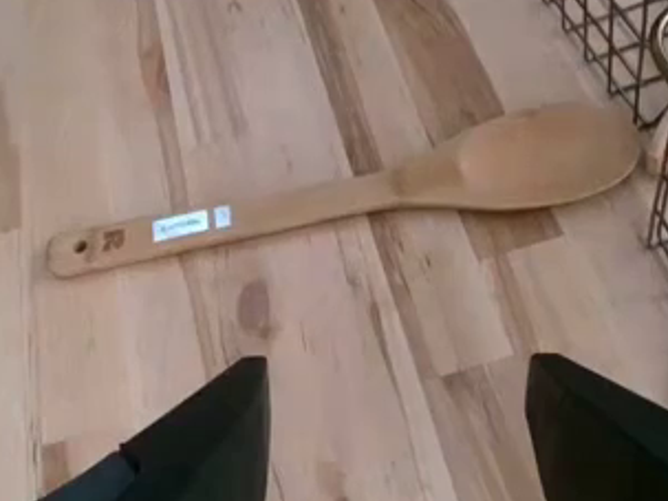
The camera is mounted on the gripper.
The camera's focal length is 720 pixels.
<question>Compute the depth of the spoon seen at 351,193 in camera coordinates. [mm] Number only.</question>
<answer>368</answer>
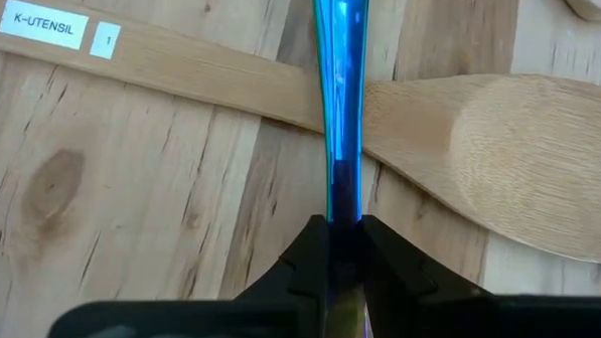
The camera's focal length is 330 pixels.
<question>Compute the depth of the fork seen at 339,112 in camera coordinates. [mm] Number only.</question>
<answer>97</answer>
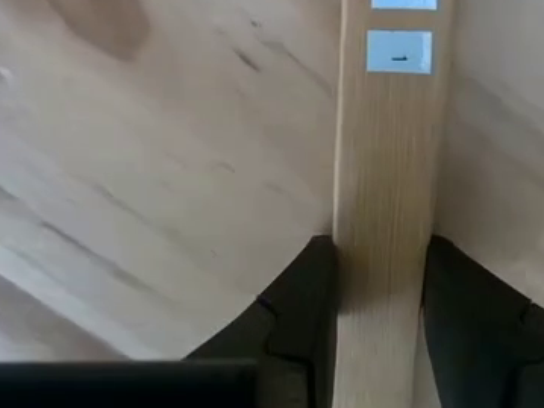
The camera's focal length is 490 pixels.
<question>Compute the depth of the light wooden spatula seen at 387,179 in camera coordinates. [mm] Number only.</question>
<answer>80</answer>
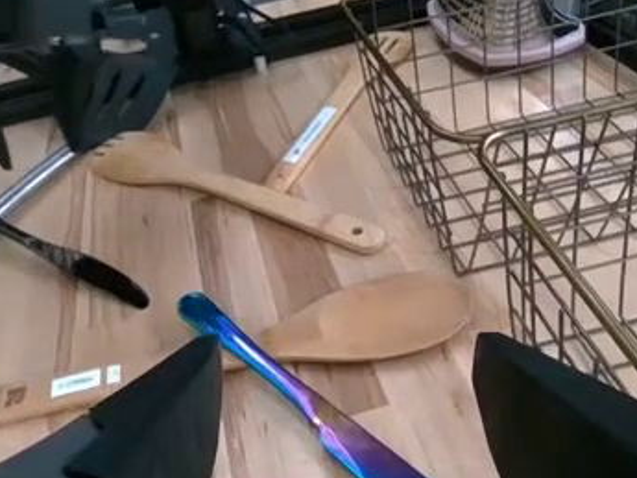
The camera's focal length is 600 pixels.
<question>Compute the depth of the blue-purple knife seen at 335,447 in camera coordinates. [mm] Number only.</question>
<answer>293</answer>
